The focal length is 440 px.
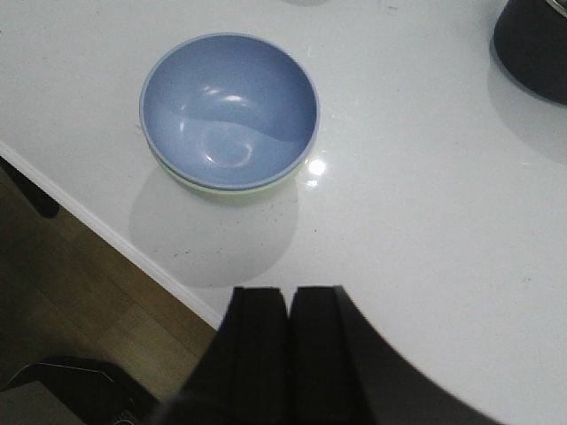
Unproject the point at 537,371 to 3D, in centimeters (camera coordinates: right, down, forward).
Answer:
(19.1, 12.6, 32.7)

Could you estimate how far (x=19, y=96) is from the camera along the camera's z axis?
0.411 meters

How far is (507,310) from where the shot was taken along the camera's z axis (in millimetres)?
347

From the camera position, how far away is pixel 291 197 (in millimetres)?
382

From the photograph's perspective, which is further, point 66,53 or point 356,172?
point 66,53

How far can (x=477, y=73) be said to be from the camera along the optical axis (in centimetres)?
46.8

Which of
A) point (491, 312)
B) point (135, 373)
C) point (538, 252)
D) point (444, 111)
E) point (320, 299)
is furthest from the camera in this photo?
point (135, 373)

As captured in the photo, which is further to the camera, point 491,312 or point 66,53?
point 66,53

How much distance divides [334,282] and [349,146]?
135 millimetres

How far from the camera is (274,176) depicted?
314 mm

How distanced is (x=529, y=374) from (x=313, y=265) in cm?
17.7

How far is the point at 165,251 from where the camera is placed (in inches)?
13.79

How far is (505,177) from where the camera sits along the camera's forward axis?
40.7cm

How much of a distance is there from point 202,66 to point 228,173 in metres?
0.091

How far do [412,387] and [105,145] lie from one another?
0.373m

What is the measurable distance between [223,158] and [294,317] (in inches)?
11.26

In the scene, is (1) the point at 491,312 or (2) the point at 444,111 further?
(2) the point at 444,111

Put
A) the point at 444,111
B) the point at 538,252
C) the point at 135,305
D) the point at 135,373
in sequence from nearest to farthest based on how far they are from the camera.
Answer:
the point at 538,252 → the point at 444,111 → the point at 135,373 → the point at 135,305

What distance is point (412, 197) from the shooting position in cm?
39.0

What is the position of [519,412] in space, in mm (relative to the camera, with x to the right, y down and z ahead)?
(170, 149, 312)

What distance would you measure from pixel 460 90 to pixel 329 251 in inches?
9.17

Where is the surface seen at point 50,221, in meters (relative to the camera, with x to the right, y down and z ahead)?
(-0.601, 0.051, 1.147)

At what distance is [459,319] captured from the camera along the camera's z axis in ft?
1.119
